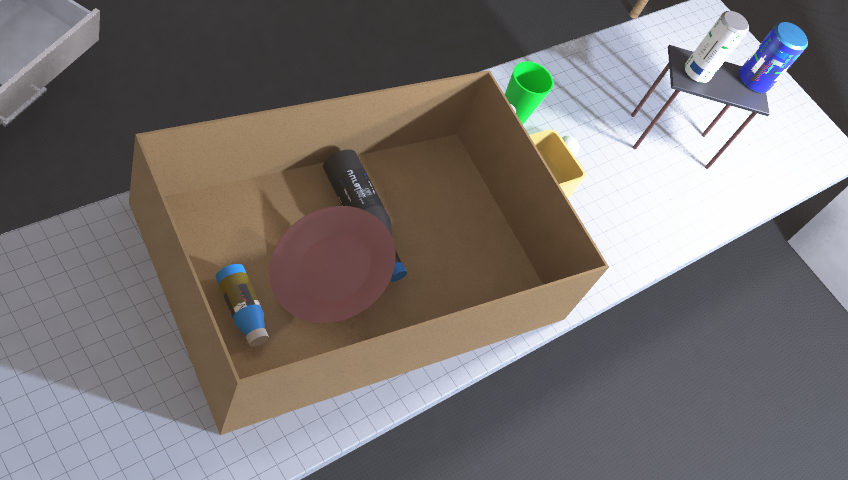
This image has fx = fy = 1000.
the plate at <332, 264> breadth (m): 0.2
